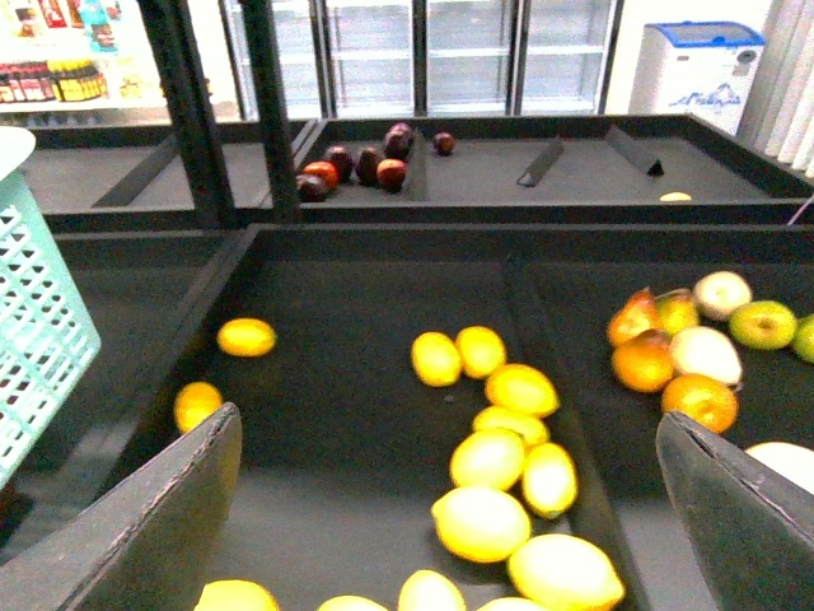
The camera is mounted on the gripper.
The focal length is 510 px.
### How far is the lemons in front of your fingers, counting only the gripper's forward direction?
~0.228 metres.

### pointing at the lemons: required horizontal and vertical move
0.060 metres right, then 0.329 metres down.

